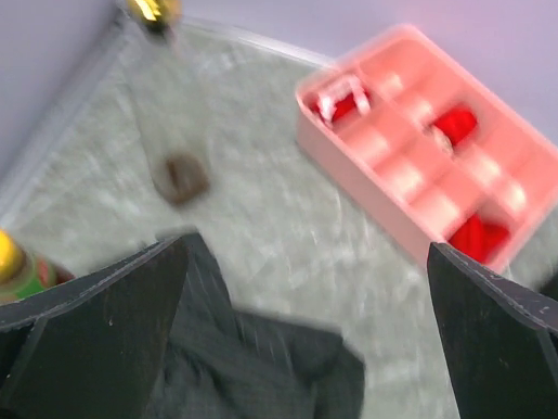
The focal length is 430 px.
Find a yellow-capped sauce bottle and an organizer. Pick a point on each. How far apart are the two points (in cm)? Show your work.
Yellow-capped sauce bottle: at (13, 273), depth ≈ 26.7 cm
Organizer: at (504, 177), depth ≈ 61.3 cm
Offset in the image plane ≈ 46.6 cm
Depth offset = 61.3 - 26.7 = 34.6 cm
Distance = sqrt(offset in the image plane^2 + depth offset^2) = sqrt(46.6^2 + 34.6^2) = 58.0 cm
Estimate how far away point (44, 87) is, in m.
0.525
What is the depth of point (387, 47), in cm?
59.0
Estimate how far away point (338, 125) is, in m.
0.522
